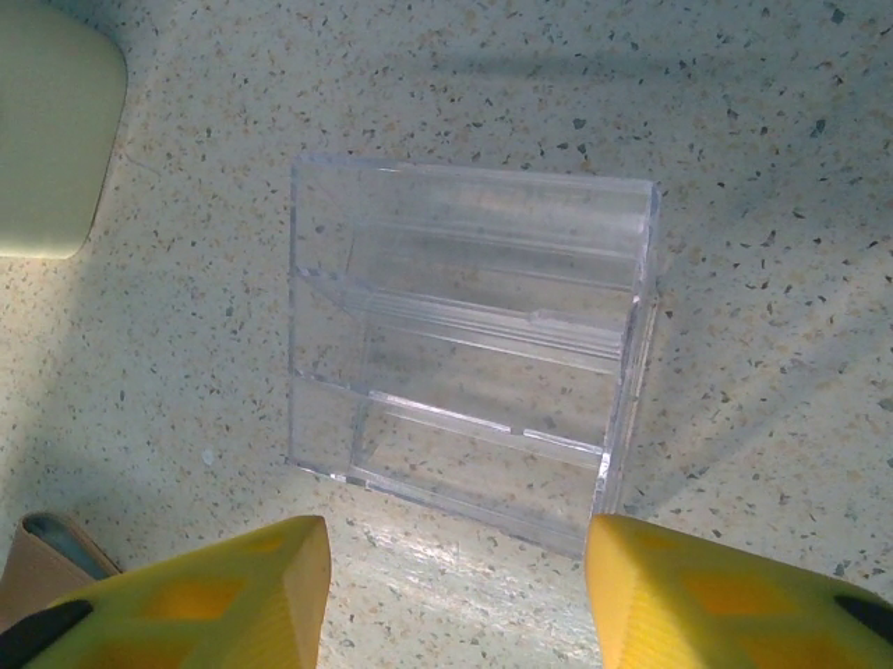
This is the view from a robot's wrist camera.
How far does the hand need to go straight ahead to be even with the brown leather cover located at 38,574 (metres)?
About 0.147 m
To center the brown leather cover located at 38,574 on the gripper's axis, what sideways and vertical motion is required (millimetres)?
Left 235 mm / down 184 mm
